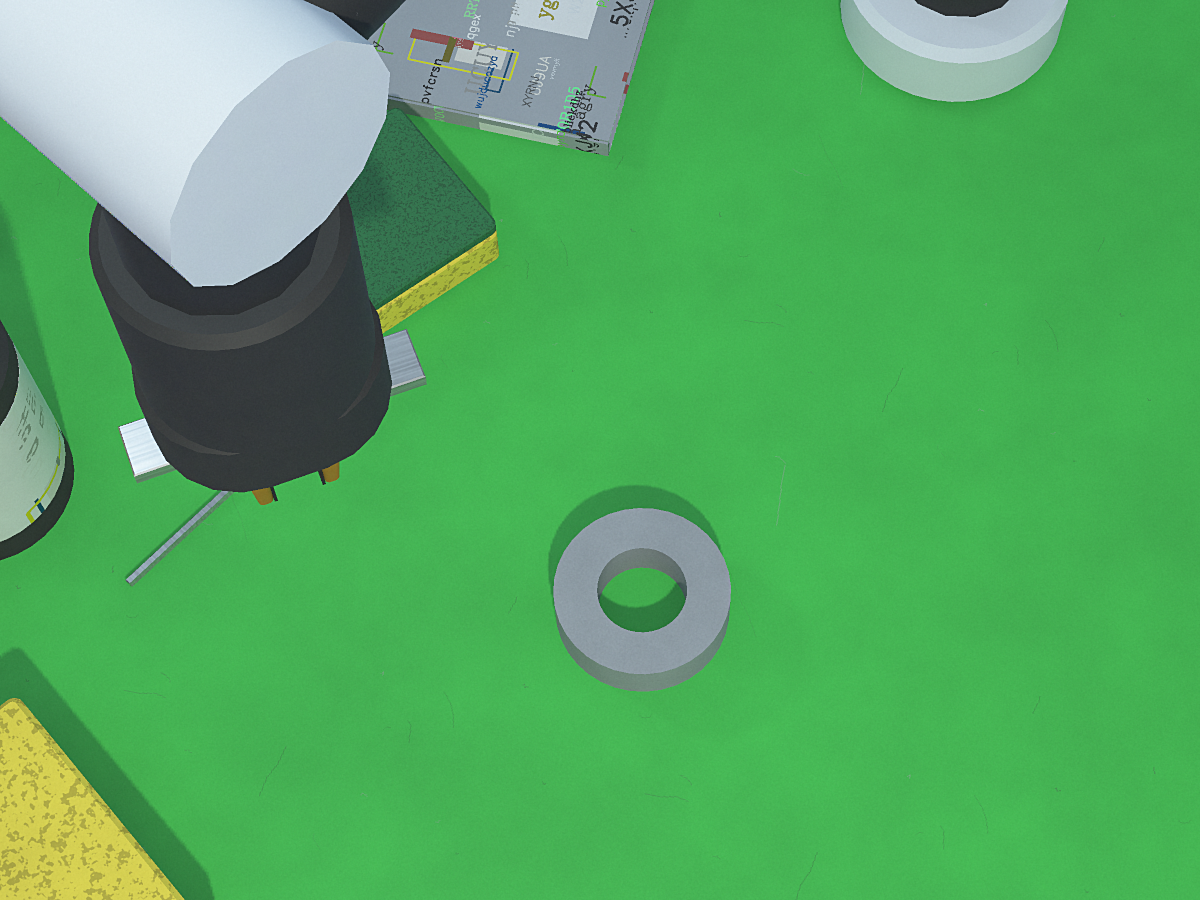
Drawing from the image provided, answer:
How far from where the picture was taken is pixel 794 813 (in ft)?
2.667

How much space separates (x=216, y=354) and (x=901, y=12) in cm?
40.9

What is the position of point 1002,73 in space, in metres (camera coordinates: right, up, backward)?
(0.158, 0.147, -0.915)

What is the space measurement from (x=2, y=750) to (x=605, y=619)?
0.211 meters

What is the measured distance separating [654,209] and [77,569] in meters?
0.260

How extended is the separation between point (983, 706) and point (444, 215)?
0.890ft

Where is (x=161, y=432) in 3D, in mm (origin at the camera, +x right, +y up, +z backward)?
(-124, 5, -658)

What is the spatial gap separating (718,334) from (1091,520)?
0.156m

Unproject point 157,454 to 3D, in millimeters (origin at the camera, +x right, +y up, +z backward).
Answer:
(-130, -1, -688)

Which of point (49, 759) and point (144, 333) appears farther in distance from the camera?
point (49, 759)

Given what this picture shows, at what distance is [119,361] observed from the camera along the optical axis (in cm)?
89.2

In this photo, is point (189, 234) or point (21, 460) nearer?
point (189, 234)

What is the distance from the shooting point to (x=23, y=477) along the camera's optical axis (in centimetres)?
82.3

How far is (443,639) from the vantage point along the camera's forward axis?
84.2 centimetres

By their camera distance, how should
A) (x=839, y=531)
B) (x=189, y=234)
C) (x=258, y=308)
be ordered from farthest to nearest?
(x=839, y=531), (x=258, y=308), (x=189, y=234)

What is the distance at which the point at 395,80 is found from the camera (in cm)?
93.1

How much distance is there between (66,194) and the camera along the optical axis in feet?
3.029

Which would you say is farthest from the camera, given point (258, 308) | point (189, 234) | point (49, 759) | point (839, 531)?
point (839, 531)

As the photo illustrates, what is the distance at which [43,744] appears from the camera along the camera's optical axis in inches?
31.08

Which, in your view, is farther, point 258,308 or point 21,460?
point 21,460

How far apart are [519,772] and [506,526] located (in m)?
0.094

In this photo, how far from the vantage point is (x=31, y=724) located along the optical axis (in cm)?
79.2

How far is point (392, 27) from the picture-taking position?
0.941 metres
